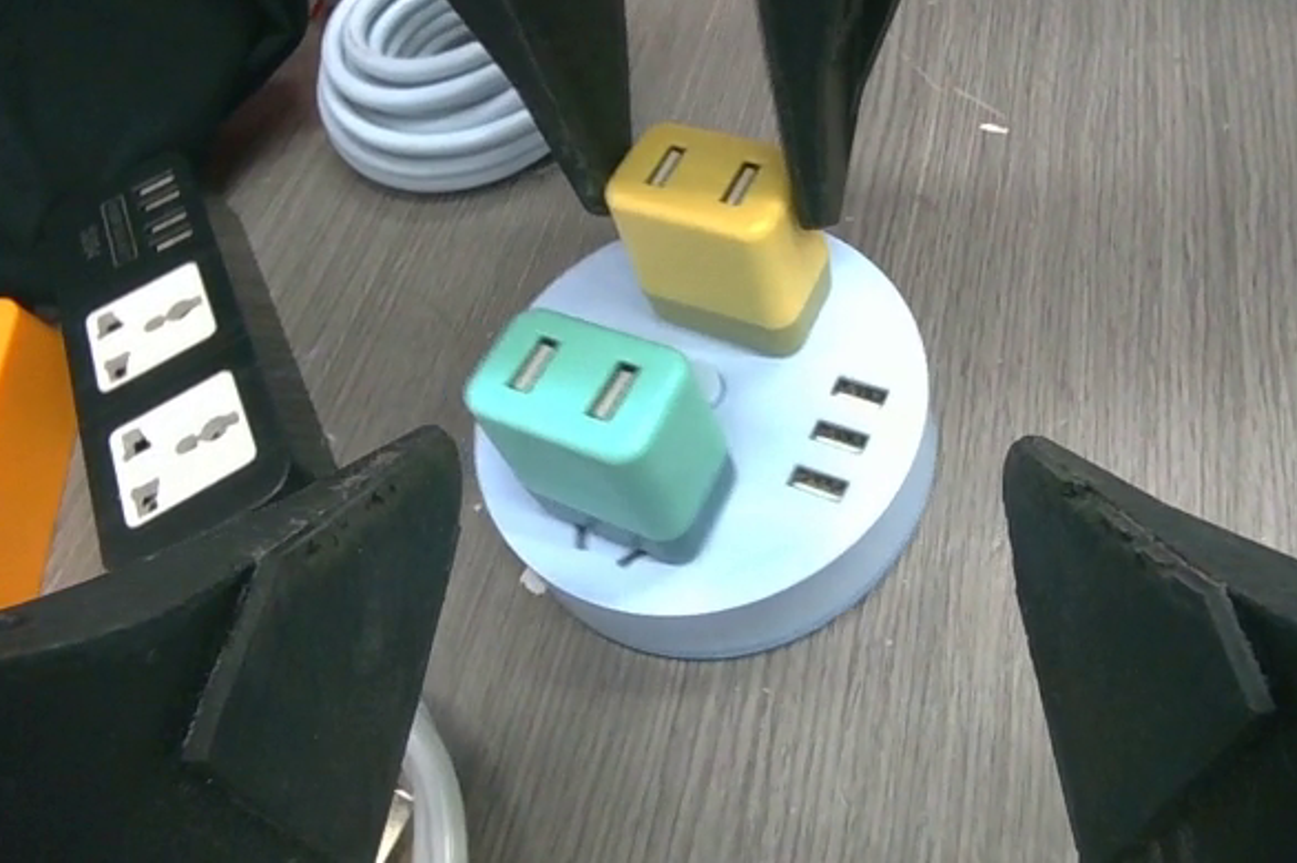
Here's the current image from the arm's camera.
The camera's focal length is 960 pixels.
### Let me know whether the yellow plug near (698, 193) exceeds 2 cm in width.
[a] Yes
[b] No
[a] Yes

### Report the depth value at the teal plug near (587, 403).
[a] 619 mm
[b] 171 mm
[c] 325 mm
[b] 171 mm

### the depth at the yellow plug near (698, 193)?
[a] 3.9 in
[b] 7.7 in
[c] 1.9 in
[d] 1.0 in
[b] 7.7 in

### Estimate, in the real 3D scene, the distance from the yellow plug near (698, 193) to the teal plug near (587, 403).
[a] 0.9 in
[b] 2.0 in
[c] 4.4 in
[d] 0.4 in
[b] 2.0 in

